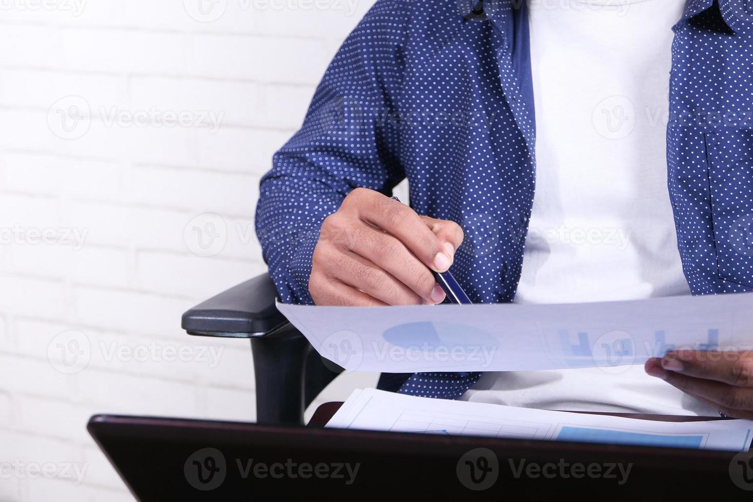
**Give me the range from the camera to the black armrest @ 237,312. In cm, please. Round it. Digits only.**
90

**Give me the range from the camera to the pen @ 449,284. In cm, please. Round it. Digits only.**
80

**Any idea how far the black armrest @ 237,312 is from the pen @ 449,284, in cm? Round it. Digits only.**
20

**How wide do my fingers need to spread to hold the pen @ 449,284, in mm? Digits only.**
12

